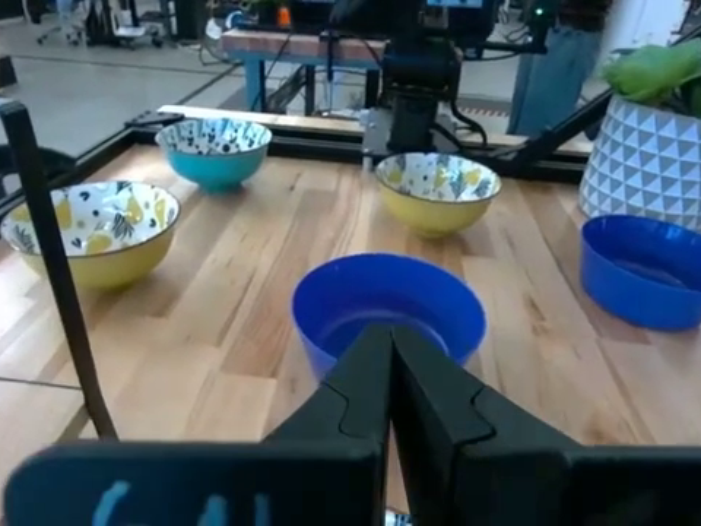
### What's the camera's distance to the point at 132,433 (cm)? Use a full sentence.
From the lens, the point at 132,433 is about 25.8 cm away.

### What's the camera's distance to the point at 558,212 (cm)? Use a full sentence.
From the lens, the point at 558,212 is about 53.3 cm away.

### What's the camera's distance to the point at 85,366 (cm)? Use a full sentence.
From the lens, the point at 85,366 is about 21.2 cm away.

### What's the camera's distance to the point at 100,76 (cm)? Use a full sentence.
From the lens, the point at 100,76 is about 409.7 cm away.

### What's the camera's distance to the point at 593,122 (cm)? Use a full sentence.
From the lens, the point at 593,122 is about 56.6 cm away.

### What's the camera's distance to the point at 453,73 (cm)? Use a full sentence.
From the lens, the point at 453,73 is about 53.7 cm away.

